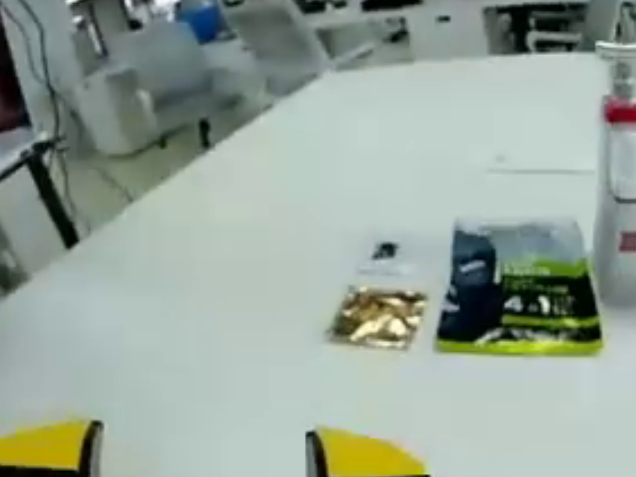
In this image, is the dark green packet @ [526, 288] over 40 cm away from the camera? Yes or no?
No
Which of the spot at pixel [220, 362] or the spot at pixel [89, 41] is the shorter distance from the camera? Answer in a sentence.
Looking at the spot at pixel [220, 362] and the spot at pixel [89, 41], what sits nearer the lens is the spot at pixel [220, 362].
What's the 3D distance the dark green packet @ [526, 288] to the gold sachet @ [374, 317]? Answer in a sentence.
Going straight from the dark green packet @ [526, 288] to the gold sachet @ [374, 317] covers 11.7 cm.
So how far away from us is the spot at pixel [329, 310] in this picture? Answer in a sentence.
Seen from the camera, the spot at pixel [329, 310] lies at a depth of 36.8 cm.
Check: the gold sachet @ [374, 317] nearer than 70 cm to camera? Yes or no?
Yes
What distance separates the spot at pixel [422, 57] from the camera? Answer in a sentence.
From the lens, the spot at pixel [422, 57] is about 224.0 cm away.
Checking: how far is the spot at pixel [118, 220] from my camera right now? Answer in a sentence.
Looking through the camera, the spot at pixel [118, 220] is about 61.5 cm away.
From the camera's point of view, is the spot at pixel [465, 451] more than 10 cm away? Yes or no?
Yes
